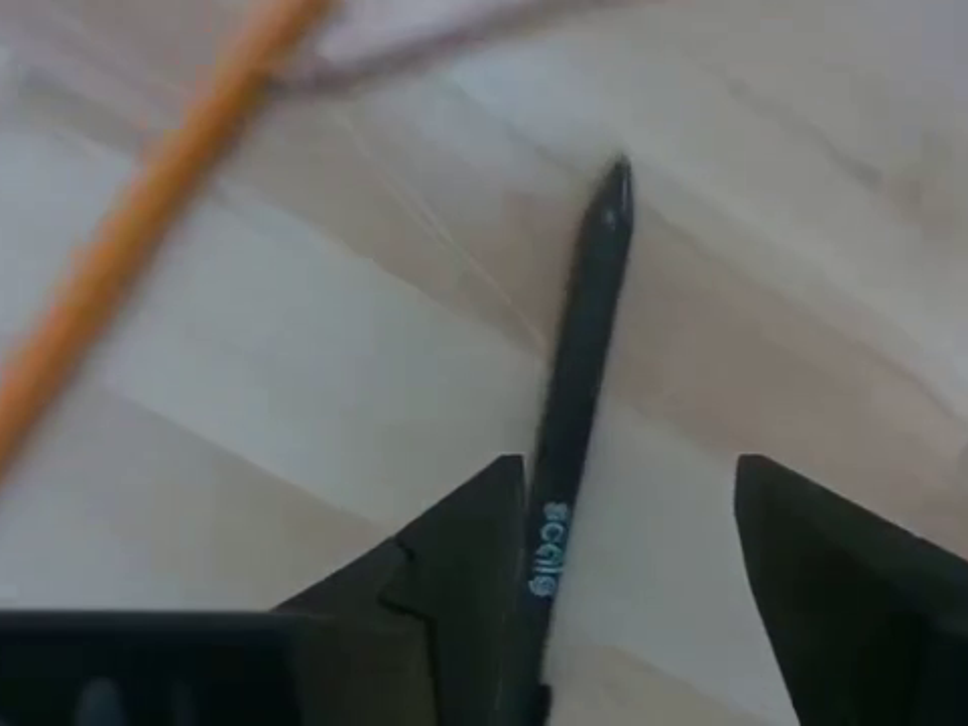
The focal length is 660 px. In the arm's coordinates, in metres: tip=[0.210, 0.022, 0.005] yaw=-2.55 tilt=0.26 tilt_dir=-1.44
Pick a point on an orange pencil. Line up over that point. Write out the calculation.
Orange pencil: pixel (113, 251)
Spot straight below the gripper: (610, 447)
Offset right in the image ≈ -0.088 m
Offset up in the image ≈ 0.037 m
Image right, in the arm's axes = (cos(yaw), sin(yaw)) = (cos(-2.55), sin(-2.55)) = (-0.830, -0.558)
Image up, in the arm's axes = (-sin(yaw), cos(yaw)) = (0.558, -0.830)
Move = offset right * image right + offset up * image up = -0.088 * (-0.830, -0.558) + 0.037 * (0.558, -0.830) = (0.094, 0.018) m
New position = tip + move = (0.210, 0.022) + (0.094, 0.018) = (0.304, 0.040) m
Distance to move = sqrt(0.094^2 + 0.018^2) = 0.096 m
Lined up before moving (within 0.02 m)? 0.096 >= 0.02, so no
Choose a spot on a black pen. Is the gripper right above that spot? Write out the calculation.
Black pen: pixel (577, 384)
Spot straight below the gripper: (610, 447)
Offset right in the image ≈ -0.007 m
Offset up in the image ≈ 0.013 m
Image right, in the arm's axes = (cos(yaw), sin(yaw)) = (cos(-2.55), sin(-2.55)) = (-0.830, -0.558)
Image up, in the arm's axes = (-sin(yaw), cos(yaw)) = (0.558, -0.830)
Move = offset right * image right + offset up * image up = -0.007 * (-0.830, -0.558) + 0.013 * (0.558, -0.830) = (0.013, -0.007) m
New position = tip + move = (0.210, 0.022) + (0.013, -0.007) = (0.223, 0.015) m
Distance to move = sqrt(0.013^2 + (-0.007)^2) = 0.015 m
Lined up (within 0.02 m)? 0.015 < 0.02, so yes
